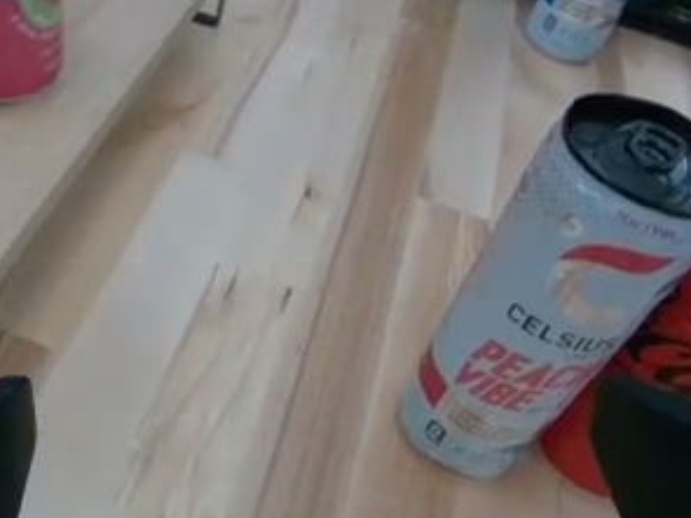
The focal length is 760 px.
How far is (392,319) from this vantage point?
1.236ft

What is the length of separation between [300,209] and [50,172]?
0.458 ft

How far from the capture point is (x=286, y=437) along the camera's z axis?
316 millimetres

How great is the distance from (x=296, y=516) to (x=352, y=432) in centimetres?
4.8

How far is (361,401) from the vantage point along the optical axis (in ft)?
1.112

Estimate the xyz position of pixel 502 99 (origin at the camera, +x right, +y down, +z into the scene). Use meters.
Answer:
(0.105, -0.109, 0.541)

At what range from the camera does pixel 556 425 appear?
1.067 feet

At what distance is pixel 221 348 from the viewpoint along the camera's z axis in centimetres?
33.5

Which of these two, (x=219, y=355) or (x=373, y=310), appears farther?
(x=373, y=310)

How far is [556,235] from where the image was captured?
0.236m

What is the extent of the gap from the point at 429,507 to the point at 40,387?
0.166m

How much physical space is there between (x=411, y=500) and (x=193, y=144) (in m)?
0.226

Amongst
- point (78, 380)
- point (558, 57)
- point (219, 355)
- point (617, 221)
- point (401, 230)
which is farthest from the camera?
point (558, 57)

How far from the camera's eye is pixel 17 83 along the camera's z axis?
33.2 centimetres

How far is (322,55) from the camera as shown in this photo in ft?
1.697

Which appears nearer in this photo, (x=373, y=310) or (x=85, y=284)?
(x=85, y=284)

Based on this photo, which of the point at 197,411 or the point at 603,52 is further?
the point at 603,52

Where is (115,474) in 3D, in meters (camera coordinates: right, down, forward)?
(-0.089, 0.083, 0.282)

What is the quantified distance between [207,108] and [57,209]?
0.122m

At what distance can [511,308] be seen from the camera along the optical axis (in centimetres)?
25.7

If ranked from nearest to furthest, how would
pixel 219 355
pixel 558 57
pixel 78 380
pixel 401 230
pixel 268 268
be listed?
pixel 78 380 < pixel 219 355 < pixel 268 268 < pixel 401 230 < pixel 558 57

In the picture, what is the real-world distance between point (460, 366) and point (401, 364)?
0.076 meters

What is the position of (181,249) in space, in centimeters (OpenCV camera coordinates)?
(-8.1, -0.5, 36.7)
